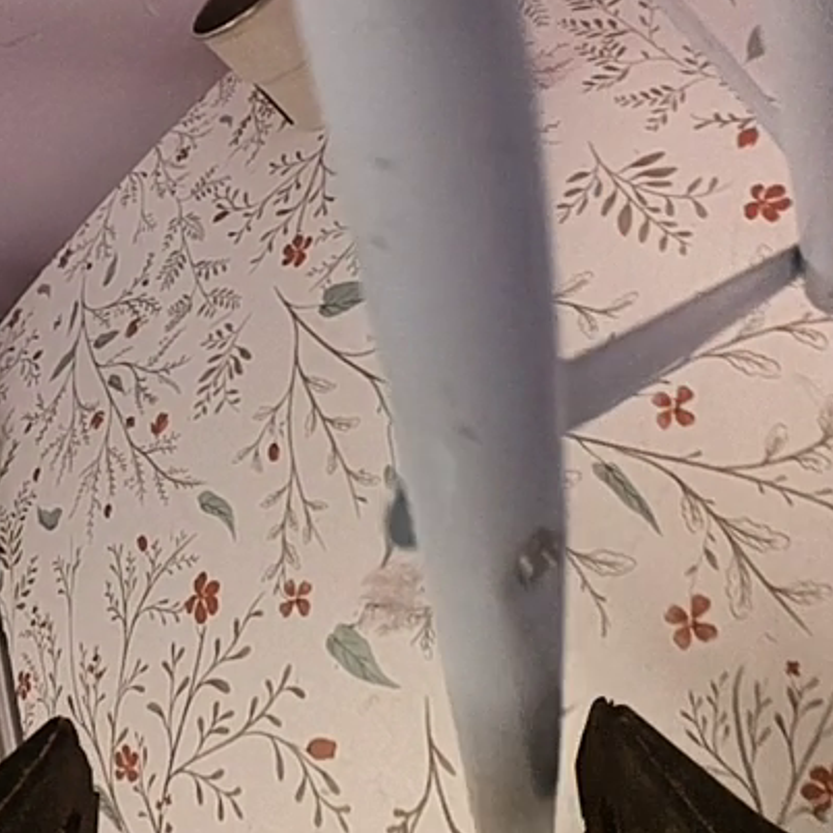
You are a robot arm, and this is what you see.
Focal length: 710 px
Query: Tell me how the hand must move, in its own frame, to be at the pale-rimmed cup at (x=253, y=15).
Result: left 36 mm, up 121 mm, forward 287 mm
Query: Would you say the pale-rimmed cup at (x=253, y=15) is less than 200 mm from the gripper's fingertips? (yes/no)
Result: no
